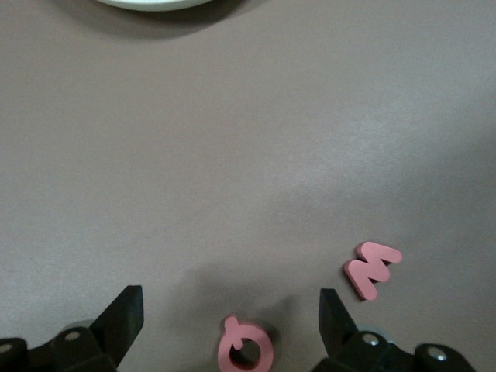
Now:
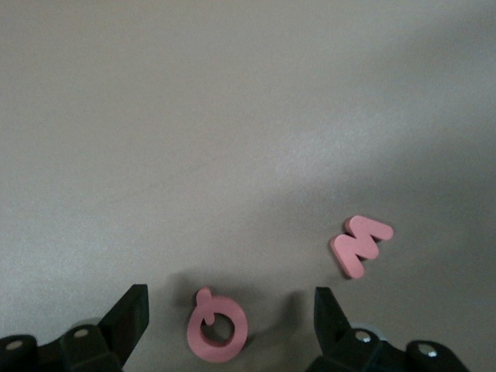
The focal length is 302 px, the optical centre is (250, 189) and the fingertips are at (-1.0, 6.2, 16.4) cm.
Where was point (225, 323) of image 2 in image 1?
[252, 348]
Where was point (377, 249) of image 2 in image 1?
[388, 272]
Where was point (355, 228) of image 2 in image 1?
[366, 253]
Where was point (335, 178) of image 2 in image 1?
[346, 206]
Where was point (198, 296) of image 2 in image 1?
[226, 323]
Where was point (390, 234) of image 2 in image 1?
[399, 258]
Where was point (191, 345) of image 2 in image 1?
[221, 368]
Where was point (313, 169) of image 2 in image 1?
[325, 199]
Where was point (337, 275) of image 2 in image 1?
[352, 298]
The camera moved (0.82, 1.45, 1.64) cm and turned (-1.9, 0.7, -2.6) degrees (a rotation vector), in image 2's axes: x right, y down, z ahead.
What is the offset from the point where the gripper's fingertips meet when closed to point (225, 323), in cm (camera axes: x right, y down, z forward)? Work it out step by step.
Match in image 1: (252, 348)
Lens distortion: small
With the camera's turn undone = (252, 348) rotated by (1.9, -0.7, 2.6) degrees = (241, 335)
Shift in x = 241 - 225 = 16 px
Pixels from centre = 241 - 250 = -9 px
Depth = (focal length · move right - pixels from centre · move ahead) / shift = (302 · 0.82 - (-9) · 1.64) / 16 = (247.64 - (-14.76)) / 16 = 262.4 / 16 = 16.4 cm
Right of the camera = (x - centre x) · depth / focal length = (225 - 250) · 16.4 / 302 = -1.4 cm
Down from the camera = (y - centre y) · depth / focal length = (323 - 189) · 16.4 / 302 = 7.3 cm
From the fingertips = (right, down, depth) - fingertips = (-1.4, 7.3, 16.4) - (-1.0, 6.2, 16.4) = (-0.4, 1.1, 0.0) cm
Would the fingertips close on that exact spot? maybe
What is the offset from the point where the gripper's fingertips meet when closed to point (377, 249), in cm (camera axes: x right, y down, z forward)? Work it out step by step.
Match in image 1: (388, 272)
Lens distortion: small
With the camera's turn undone = (388, 272) rotated by (1.9, -0.7, 2.6) degrees = (379, 267)
Shift in y = 267 - 249 = 18 px
Pixels from centre = 267 - 189 = 78 px
Depth = (focal length · move down - pixels from centre · move ahead) / shift = (302 · 1.45 - 78 · 1.64) / 18 = (437.9 - 127.92) / 18 = 309.98 / 18 = 17.2 cm
Right of the camera = (x - centre x) · depth / focal length = (377 - 250) · 17.2 / 302 = 7.2 cm
Down from the camera = (y - centre y) · depth / focal length = (249 - 189) · 17.2 / 302 = 3.4 cm
From the fingertips = (right, down, depth) - fingertips = (7.2, 3.4, 17.2) - (-1.0, 6.2, 16.4) = (8.2, -2.8, 0.8) cm
Would the fingertips close on that exact spot? no
